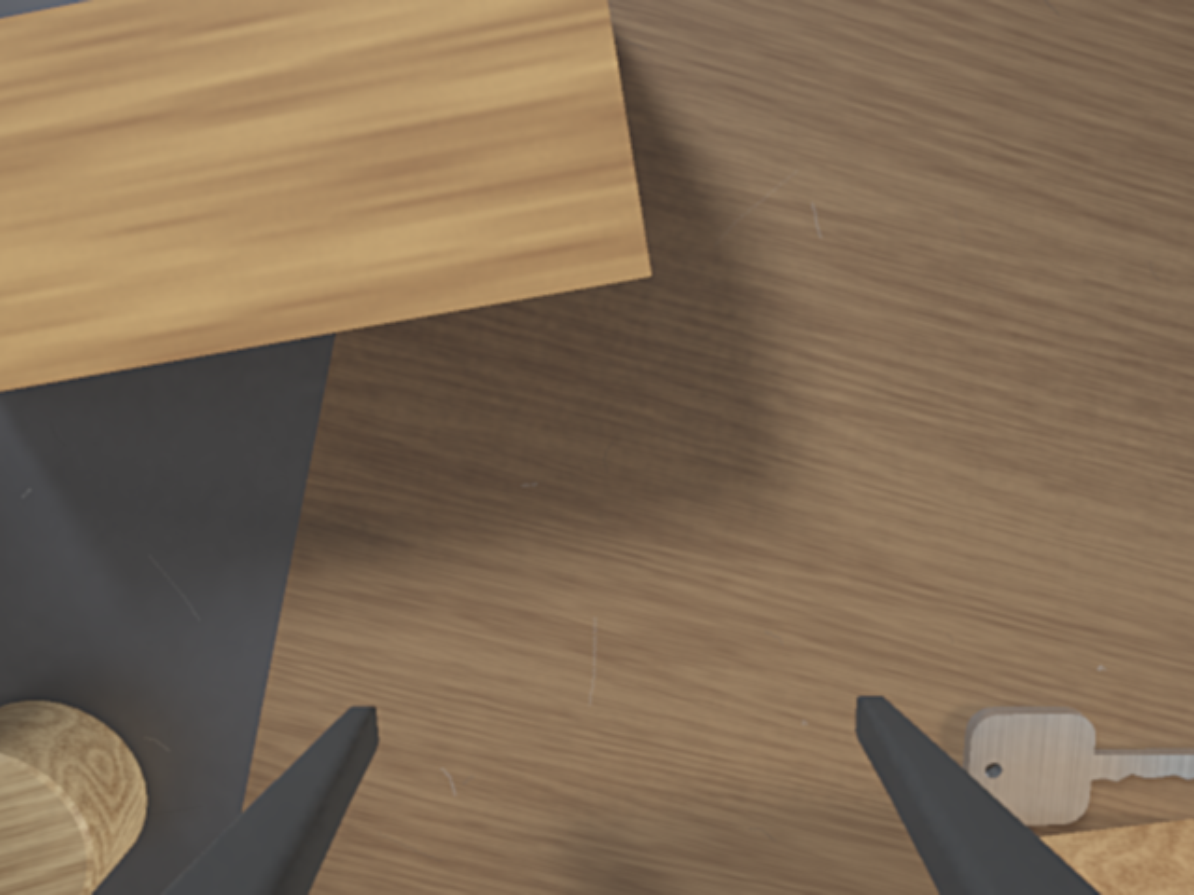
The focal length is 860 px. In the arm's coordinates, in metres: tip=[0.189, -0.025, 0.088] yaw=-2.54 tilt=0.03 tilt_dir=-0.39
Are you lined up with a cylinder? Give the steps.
Cylinder: pixel (13, 808)
Spot straight below the gripper: (617, 601)
Offset right in the image ≈ -0.129 m
Offset up in the image ≈ -0.035 m
Image right, in the arm's axes = (cos(yaw), sin(yaw)) = (cos(-2.54), sin(-2.54)) = (-0.824, -0.566)
Image up, in the arm's axes = (-sin(yaw), cos(yaw)) = (0.566, -0.824)
Move = offset right × image right + offset up × image up = -0.129 × (-0.824, -0.566) + (-0.035) × (0.566, -0.824) = (0.086, 0.102) m
Goal = tip + move = (0.189, -0.025) + (0.086, 0.102) = (0.275, 0.077) m
Distance to move = √(0.086² + 0.102²) = 0.133 m
Lined up (within 0.02 m)? 0.133 ≥ 0.02, so no
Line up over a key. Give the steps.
Key: pixel (1060, 761)
Spot straight below the gripper: (617, 601)
Offset right in the image ≈ 0.100 m
Offset up in the image ≈ -0.038 m
Image right, in the arm's axes = (cos(yaw), sin(yaw)) = (cos(-2.54), sin(-2.54)) = (-0.824, -0.566)
Image up, in the arm's axes = (-sin(yaw), cos(yaw)) = (0.566, -0.824)
Move = offset right × image right + offset up × image up = 0.100 × (-0.824, -0.566) + (-0.038) × (0.566, -0.824) = (-0.104, -0.025) m
Goal = tip + move = (0.189, -0.025) + (-0.104, -0.025) = (0.085, -0.050) m
Distance to move = √((-0.104)² + (-0.025)²) = 0.107 m
Lined up to begin with (within 0.02 m)? 0.107 ≥ 0.02, so no
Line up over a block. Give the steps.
Block: pixel (202, 183)
Spot straight below the gripper: (617, 601)
Offset right in the image ≈ -0.062 m
Offset up in the image ≈ 0.088 m
Image right, in the arm's axes = (cos(yaw), sin(yaw)) = (cos(-2.54), sin(-2.54)) = (-0.824, -0.566)
Image up, in the arm's axes = (-sin(yaw), cos(yaw)) = (0.566, -0.824)
Move = offset right × image right + offset up × image up = -0.062 × (-0.824, -0.566) + 0.088 × (0.566, -0.824) = (0.101, -0.037) m
Goal = tip + move = (0.189, -0.025) + (0.101, -0.037) = (0.290, -0.062) m
Distance to move = √(0.101² + (-0.037)²) = 0.108 m
Lined up to begin with (within 0.02 m)? 0.108 ≥ 0.02, so no
